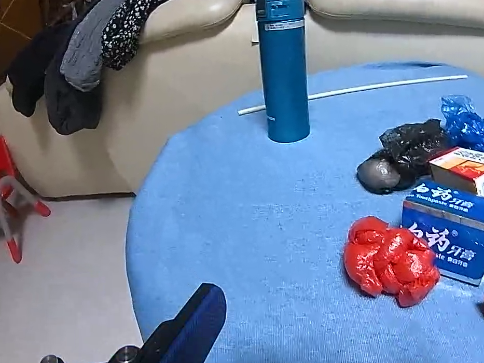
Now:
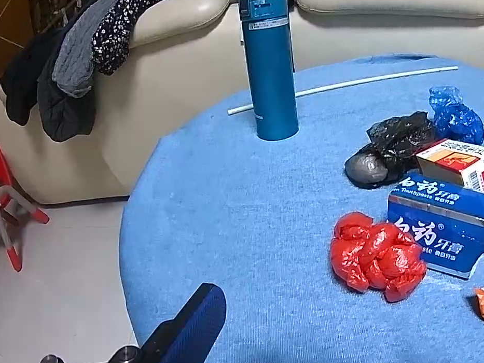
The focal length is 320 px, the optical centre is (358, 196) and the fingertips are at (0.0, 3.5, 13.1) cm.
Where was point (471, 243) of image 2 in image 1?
[483, 250]
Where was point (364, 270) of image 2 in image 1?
[378, 274]
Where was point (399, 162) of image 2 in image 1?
[412, 168]
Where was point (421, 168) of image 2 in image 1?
[434, 175]
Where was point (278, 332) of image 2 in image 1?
[289, 335]
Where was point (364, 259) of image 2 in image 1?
[379, 263]
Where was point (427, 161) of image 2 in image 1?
[440, 168]
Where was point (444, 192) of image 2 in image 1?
[458, 199]
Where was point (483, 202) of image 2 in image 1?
out of view
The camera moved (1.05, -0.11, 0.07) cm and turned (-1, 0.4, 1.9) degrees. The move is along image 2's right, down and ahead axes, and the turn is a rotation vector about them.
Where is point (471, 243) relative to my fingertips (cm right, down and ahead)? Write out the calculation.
In image 1: (483, 250)
Lens distortion: too large to triangulate
Depth ≈ 23.7 cm
Right of the camera ≈ 8.8 cm
Down from the camera ≈ 3.7 cm
Offset = (right, down, depth) − fingertips = (8.8, 3.7, 23.7) − (0.0, 3.5, 13.1) = (8.8, 0.2, 10.6) cm
Would closing now pinch that exact spot? no
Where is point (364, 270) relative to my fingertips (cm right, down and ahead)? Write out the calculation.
In image 1: (378, 274)
Lens distortion: small
Without the rotation = (378, 274) rotated by (1, -0.4, -1.9) degrees = (378, 267)
Parallax in x = 378 − 364 = 14 px
Pixels from centre = 378 − 358 = 20 px
Depth = (focal length × move right − pixels from centre × move ahead) / parallax = (320 × 1.05 − 20 × 0.07) / 14 = (336 − 1.4) / 14 = 334.6 / 14 = 23.9 cm
Right of the camera ≈ 0.5 cm
Down from the camera ≈ 5.7 cm
Offset = (right, down, depth) − fingertips = (0.5, 5.7, 23.9) − (0.0, 3.5, 13.1) = (0.5, 2.2, 10.8) cm
Would closing now pinch that exact spot? no
